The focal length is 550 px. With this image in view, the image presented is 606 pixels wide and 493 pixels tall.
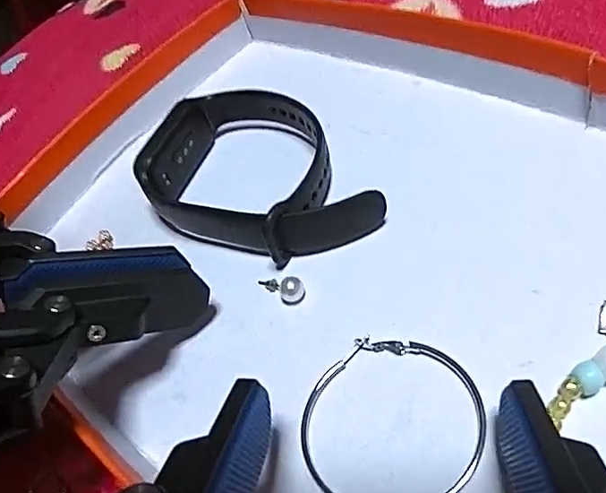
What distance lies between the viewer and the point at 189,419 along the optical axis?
0.158 meters

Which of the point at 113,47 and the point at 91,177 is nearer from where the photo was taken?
the point at 91,177

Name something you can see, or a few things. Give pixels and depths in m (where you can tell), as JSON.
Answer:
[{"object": "black wristband", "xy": [246, 172], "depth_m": 0.218}, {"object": "silver hoop earring", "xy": [394, 428]}, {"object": "pearl stud earring", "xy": [293, 290], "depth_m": 0.175}]

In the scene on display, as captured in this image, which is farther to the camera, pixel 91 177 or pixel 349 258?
pixel 91 177

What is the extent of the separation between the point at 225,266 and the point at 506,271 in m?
0.094

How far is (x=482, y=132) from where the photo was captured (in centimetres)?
19.5

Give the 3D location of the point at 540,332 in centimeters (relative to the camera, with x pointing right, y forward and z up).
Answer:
(6.5, 14.1, -2.4)

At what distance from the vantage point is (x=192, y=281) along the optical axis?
6.37 inches

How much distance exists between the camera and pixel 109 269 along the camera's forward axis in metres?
0.154

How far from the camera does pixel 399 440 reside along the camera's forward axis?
5.33 inches

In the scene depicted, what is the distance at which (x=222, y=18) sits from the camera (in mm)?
267

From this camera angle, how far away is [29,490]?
0.158 m

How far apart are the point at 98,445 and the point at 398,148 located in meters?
0.145

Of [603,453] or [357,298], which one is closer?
[603,453]

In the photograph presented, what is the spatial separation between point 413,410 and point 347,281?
1.89 inches

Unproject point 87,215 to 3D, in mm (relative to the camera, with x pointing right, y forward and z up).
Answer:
(-98, 234, 14)

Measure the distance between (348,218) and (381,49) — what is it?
0.099 m

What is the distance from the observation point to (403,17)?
8.43 inches
